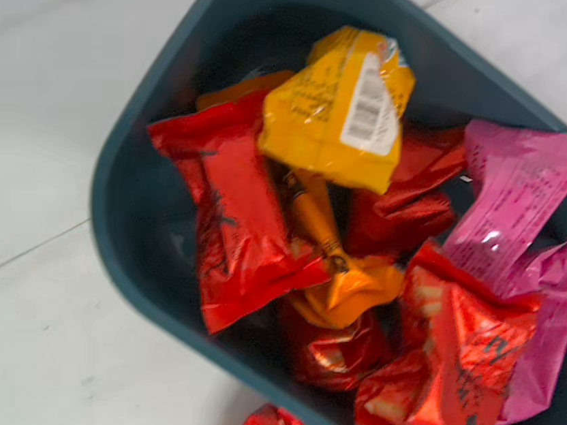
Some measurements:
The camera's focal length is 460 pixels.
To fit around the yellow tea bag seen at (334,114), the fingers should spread 0.049m.
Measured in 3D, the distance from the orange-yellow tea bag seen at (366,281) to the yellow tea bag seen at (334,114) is 0.064m.
